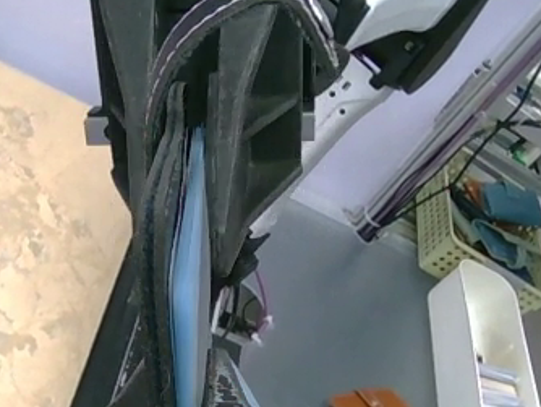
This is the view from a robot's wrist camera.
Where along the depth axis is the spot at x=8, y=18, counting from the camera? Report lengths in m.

0.857m

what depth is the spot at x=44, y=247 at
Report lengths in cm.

68.8cm

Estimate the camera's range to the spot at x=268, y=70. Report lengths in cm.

19.3cm

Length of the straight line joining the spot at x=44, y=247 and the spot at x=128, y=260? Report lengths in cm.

9.9cm

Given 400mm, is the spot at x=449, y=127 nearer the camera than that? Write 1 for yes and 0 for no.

0

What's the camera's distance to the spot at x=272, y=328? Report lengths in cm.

77.2cm

